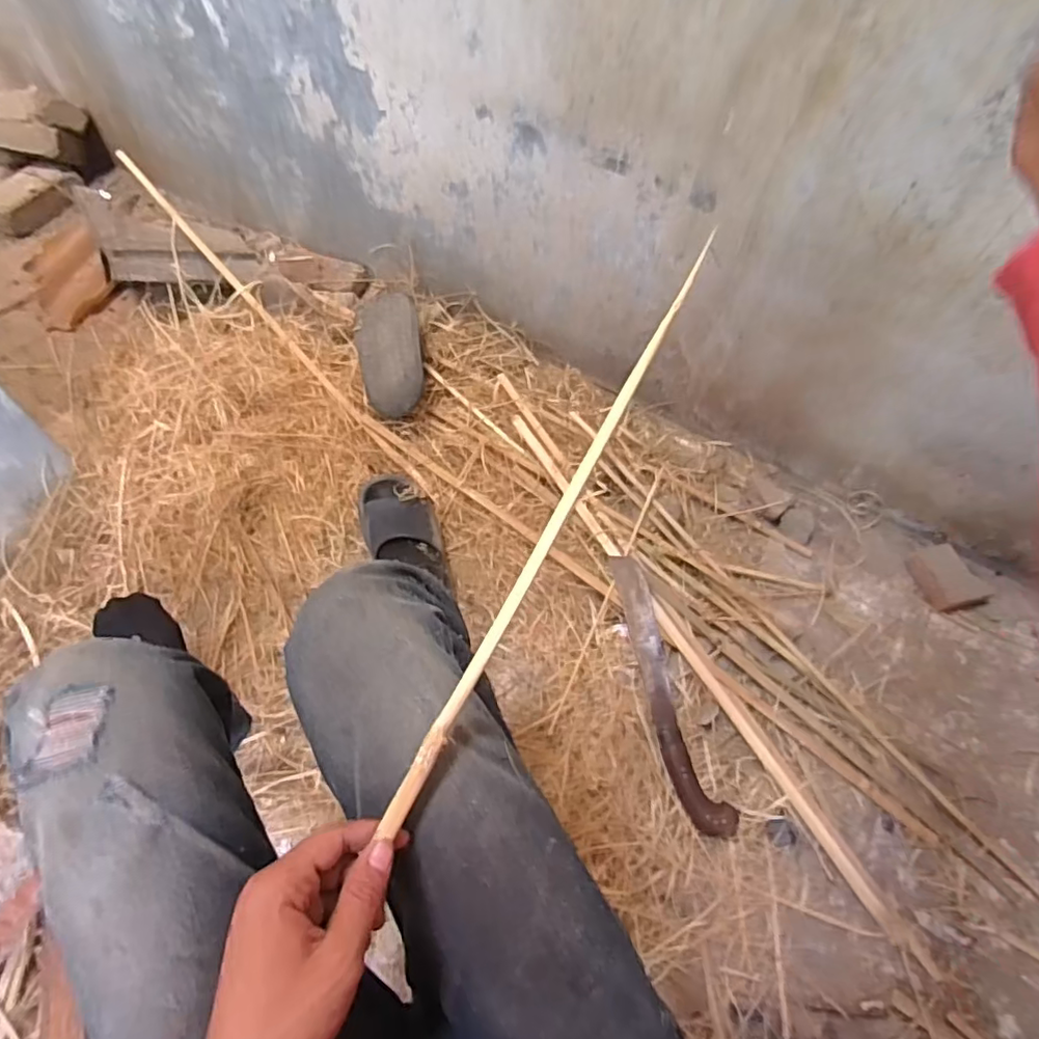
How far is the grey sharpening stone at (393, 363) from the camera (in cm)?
107.3
